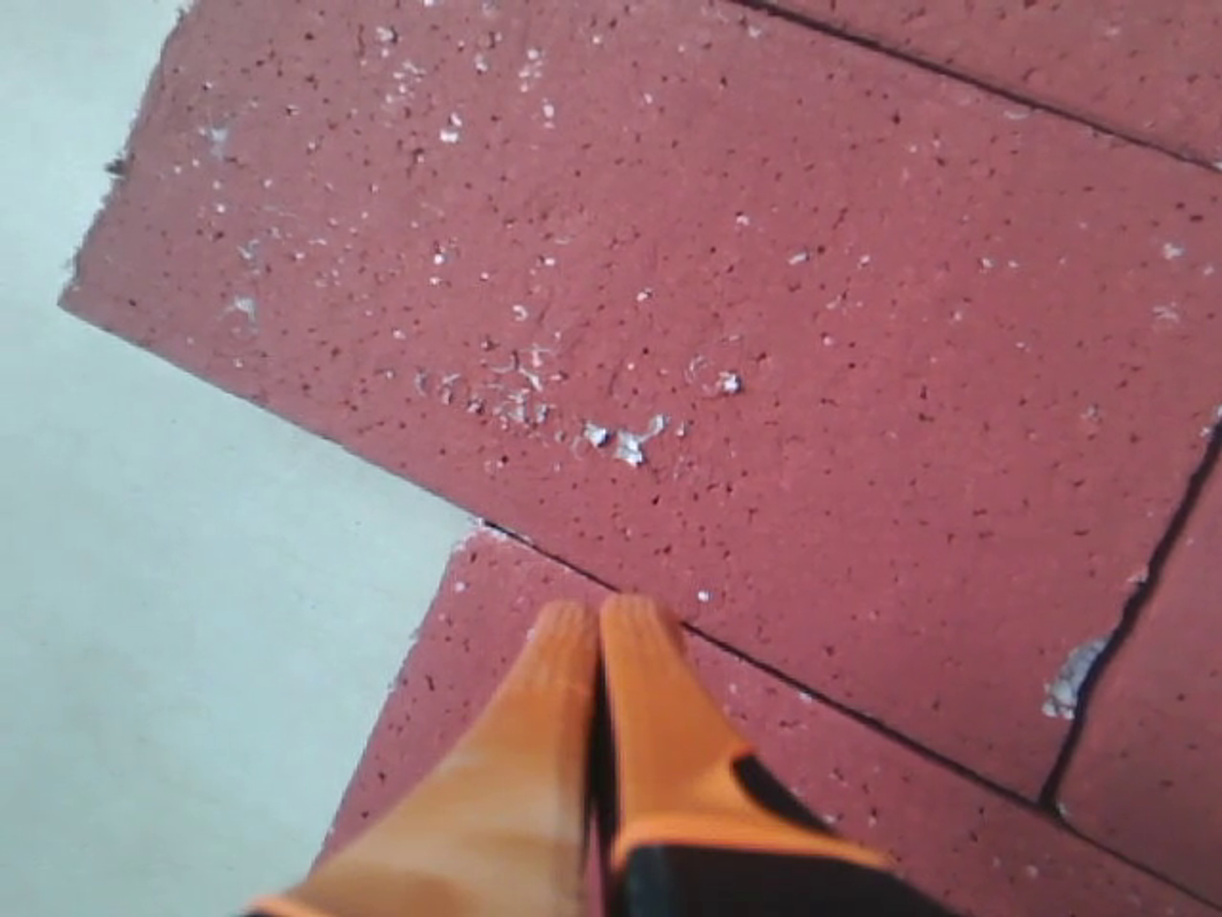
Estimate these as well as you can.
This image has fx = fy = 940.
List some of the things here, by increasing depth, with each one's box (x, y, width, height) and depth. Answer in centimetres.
- red brick: [1062, 474, 160, 432]; 17.1 cm
- red brick: [328, 537, 888, 380]; 17.6 cm
- red brick: [775, 0, 447, 168]; 17.6 cm
- red brick: [67, 0, 1155, 795]; 18.5 cm

